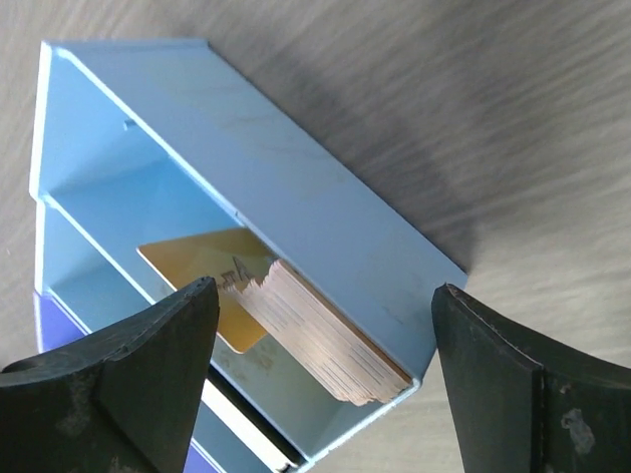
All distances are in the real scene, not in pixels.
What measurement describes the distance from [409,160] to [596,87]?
0.226 feet

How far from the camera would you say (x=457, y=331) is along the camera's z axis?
11.5cm

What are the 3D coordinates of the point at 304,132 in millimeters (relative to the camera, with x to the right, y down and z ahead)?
(-5, -47, 198)

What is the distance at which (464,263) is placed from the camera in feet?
0.60

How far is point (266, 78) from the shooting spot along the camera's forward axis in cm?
19.9

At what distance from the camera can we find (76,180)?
19.9 centimetres

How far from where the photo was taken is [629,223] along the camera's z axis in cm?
14.4

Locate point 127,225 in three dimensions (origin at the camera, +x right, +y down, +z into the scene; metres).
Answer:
(-0.085, -0.005, 0.201)

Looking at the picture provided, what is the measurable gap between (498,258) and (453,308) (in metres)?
0.07

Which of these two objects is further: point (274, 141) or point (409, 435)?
point (409, 435)

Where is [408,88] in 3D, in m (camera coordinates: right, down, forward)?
(0.036, -0.057, 0.166)

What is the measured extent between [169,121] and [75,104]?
4.5 centimetres

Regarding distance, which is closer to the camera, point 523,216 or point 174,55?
point 523,216

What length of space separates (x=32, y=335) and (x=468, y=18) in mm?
586

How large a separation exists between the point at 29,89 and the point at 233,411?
27.6 cm

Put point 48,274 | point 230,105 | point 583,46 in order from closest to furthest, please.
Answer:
point 583,46 < point 230,105 < point 48,274

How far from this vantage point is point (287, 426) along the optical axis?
17.8 centimetres

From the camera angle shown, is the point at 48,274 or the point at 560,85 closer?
the point at 560,85

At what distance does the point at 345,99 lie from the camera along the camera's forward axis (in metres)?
0.18

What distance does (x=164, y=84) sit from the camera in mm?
168

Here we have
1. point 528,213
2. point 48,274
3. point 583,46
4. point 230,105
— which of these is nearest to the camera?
point 583,46

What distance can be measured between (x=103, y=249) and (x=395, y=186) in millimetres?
128

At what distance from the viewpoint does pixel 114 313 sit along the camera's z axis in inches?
10.15
